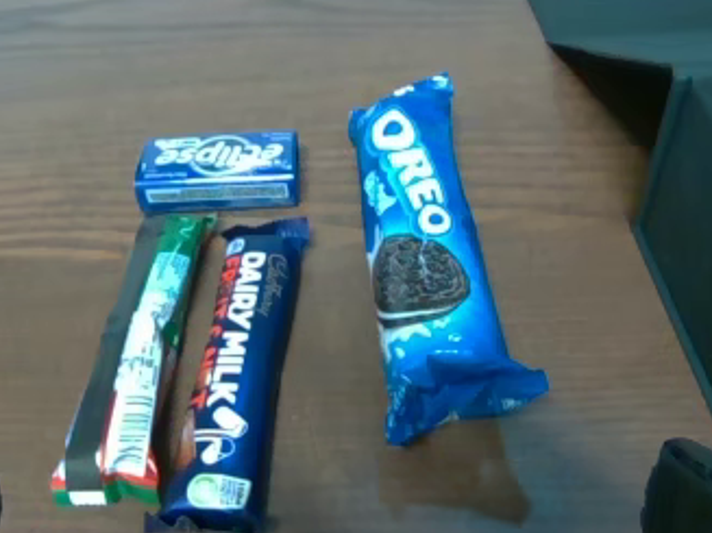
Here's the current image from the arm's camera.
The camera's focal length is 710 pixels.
With the dark blue wrapper at (214, 497) as the goal, is the required motion of the Oreo packet at (456, 379) to the left or to the right in the image?
(A) left
(B) right
A
From the dark blue wrapper at (214, 497), which vertical direction in the image leads to the Oreo packet at (456, 379)? Pick up or down.
(A) down
(B) up
B
Will moving the gripper forward by 0.055 metres overshoot the Oreo packet at (456, 379) at the fingertips?
(A) Yes
(B) No
B
